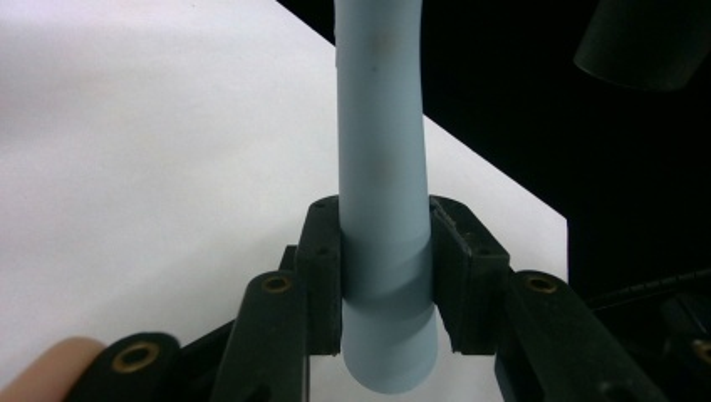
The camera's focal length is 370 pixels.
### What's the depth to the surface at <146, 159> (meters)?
0.177

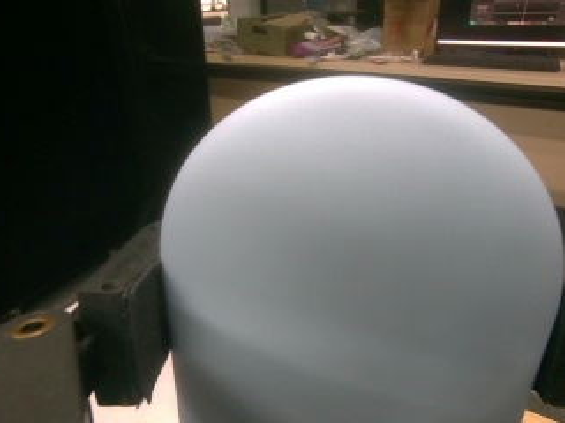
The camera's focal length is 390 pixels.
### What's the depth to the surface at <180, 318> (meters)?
0.077

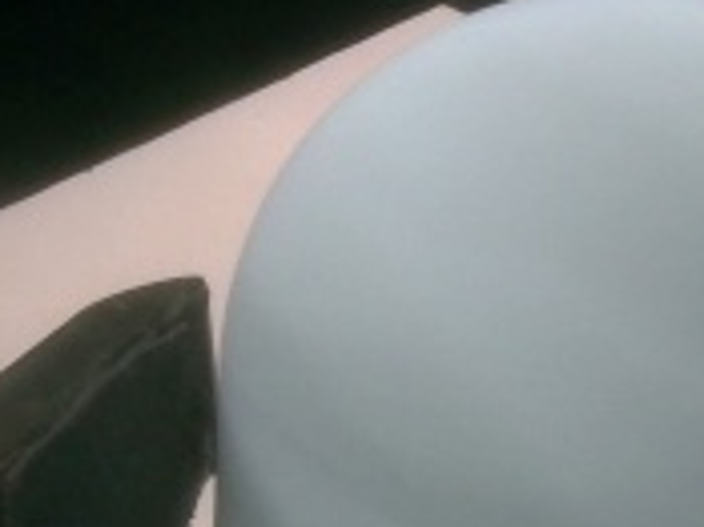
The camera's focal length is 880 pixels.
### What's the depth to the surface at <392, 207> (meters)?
0.075

